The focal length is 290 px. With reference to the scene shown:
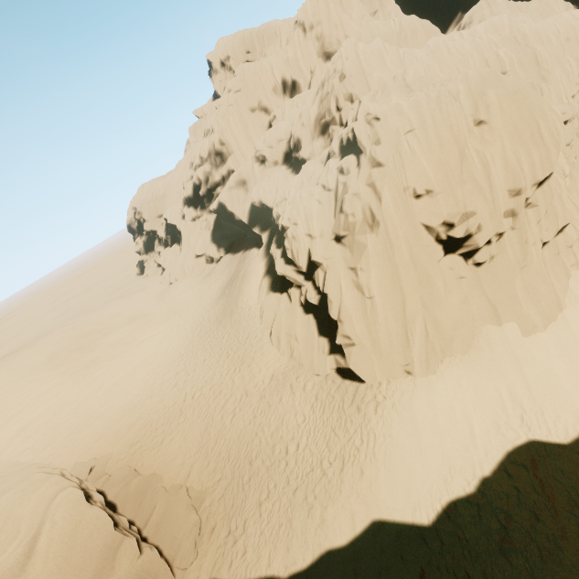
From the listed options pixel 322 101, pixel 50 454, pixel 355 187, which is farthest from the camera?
pixel 322 101

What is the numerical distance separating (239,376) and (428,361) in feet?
33.2

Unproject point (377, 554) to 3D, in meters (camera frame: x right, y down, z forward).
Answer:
(2.57, 7.77, 8.53)

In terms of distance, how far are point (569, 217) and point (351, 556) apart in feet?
52.9

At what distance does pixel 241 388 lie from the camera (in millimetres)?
16050

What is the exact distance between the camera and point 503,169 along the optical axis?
1226 cm

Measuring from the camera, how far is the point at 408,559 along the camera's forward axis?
817 cm

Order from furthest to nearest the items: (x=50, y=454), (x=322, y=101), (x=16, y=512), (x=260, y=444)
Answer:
(x=322, y=101) > (x=50, y=454) > (x=260, y=444) > (x=16, y=512)

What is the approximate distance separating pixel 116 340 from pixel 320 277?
853 inches

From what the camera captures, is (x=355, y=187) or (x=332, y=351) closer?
(x=332, y=351)

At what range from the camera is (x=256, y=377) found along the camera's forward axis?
16080 mm

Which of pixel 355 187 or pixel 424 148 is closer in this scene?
pixel 424 148

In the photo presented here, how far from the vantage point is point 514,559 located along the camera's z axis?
7.31 m

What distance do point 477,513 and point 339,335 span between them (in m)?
7.26

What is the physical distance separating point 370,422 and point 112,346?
2429 centimetres

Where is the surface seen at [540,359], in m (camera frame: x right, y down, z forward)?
(9.58, 2.69, 11.13)

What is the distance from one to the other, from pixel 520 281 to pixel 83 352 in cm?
3211

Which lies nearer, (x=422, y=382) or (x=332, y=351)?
(x=422, y=382)

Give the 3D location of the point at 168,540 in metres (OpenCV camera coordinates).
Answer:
(-4.58, 9.52, 11.09)

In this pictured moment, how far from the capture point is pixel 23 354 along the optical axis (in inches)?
1194

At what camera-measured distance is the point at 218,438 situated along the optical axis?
14.4 meters

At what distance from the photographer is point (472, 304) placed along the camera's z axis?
12.7m

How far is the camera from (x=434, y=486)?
9.10 m
